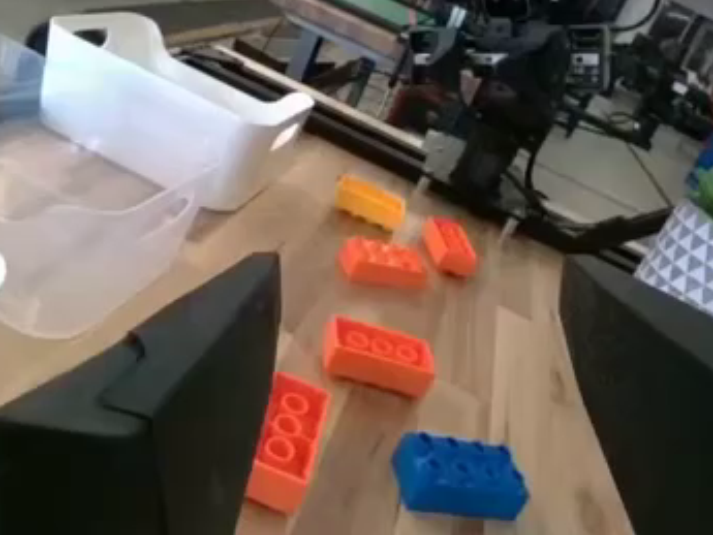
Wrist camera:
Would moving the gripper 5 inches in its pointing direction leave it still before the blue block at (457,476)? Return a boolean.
true
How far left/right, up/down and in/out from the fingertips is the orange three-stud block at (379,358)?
The end effector reaches the orange three-stud block at (379,358) with its fingertips after moving 0.3 inches to the left, 7.0 inches down and 9.1 inches forward.
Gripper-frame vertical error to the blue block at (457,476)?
To bring the jaws onto the blue block at (457,476) vertically in the wrist view, the gripper should travel 7.6 inches down.
